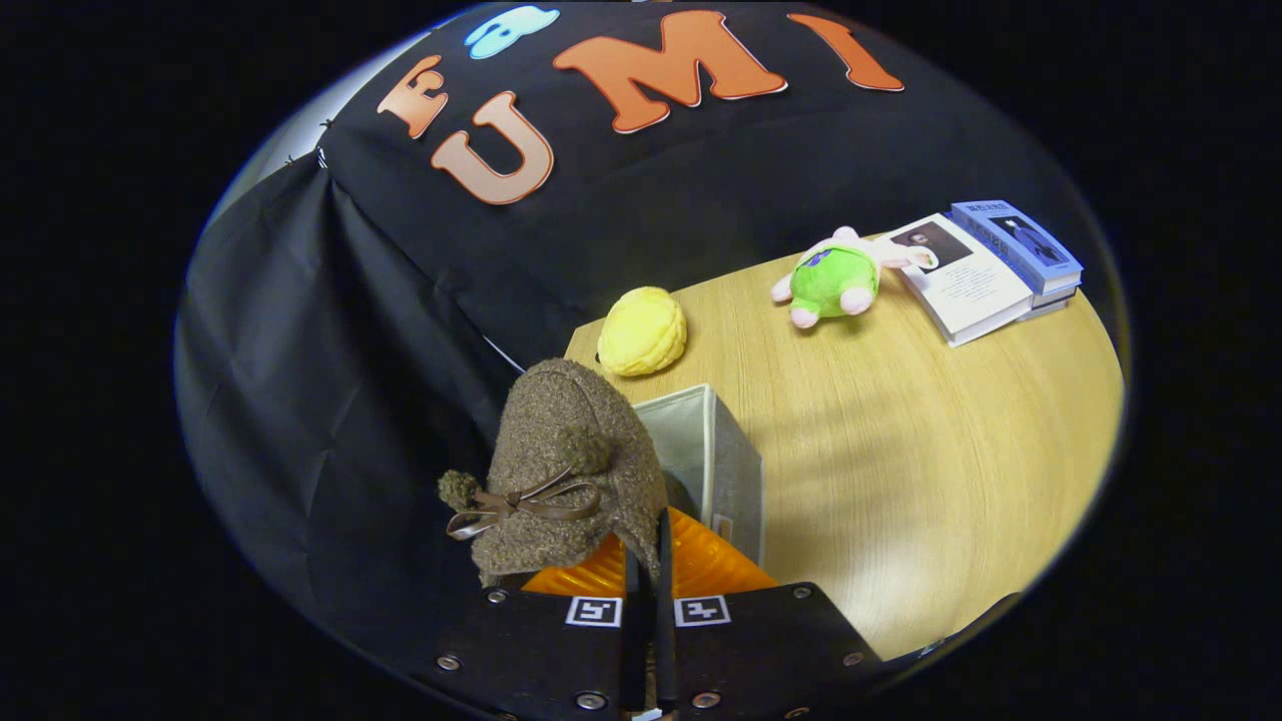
The camera is separated from the grey fabric storage box located at (709, 457) by 21 cm.
The width across the yellow ball located at (643, 331) works out to 14 cm.
As the crow flies, the green plush toy located at (829, 283) to the leather bow located at (527, 499) is 41 cm.
